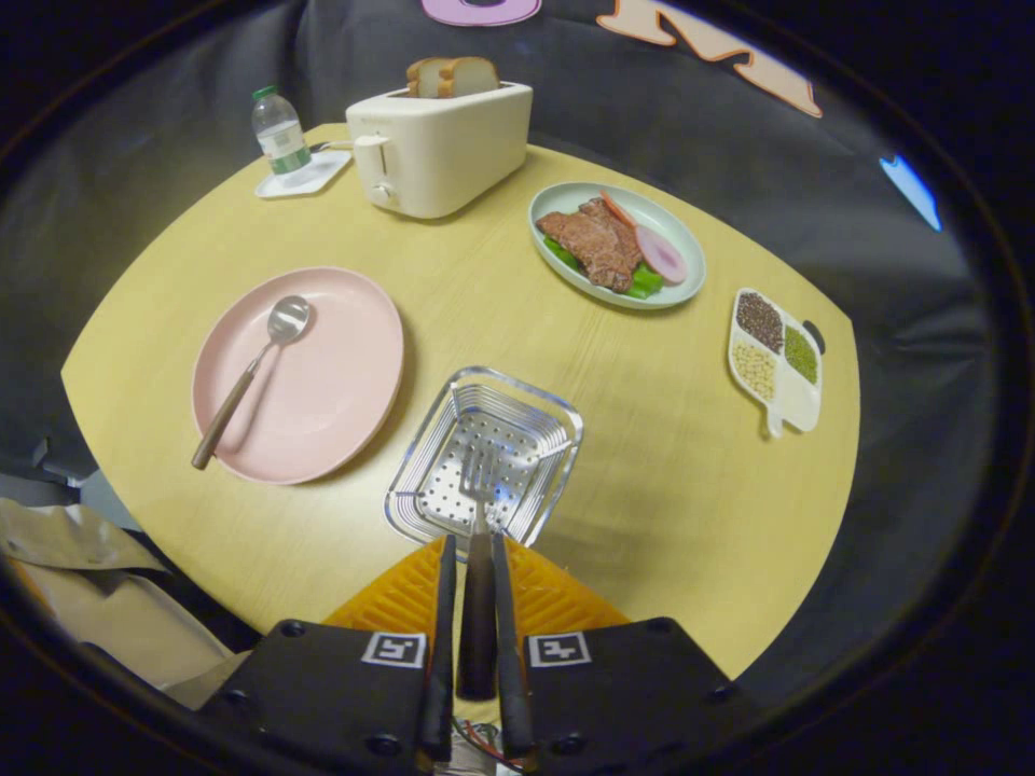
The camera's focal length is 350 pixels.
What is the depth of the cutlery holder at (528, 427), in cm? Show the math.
Physical size ~ 12.3 cm
Edges: (415, 436), (558, 501)
Apparent size = sqrt((558 - 415)**2 + (501 - 436)**2) = 157 px
Distance from the camera = focal length * physical size / apparent size = 350 * 12.3 / 157 = 27.4 cm
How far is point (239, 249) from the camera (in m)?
0.336
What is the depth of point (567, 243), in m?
0.297
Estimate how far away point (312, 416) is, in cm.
27.3
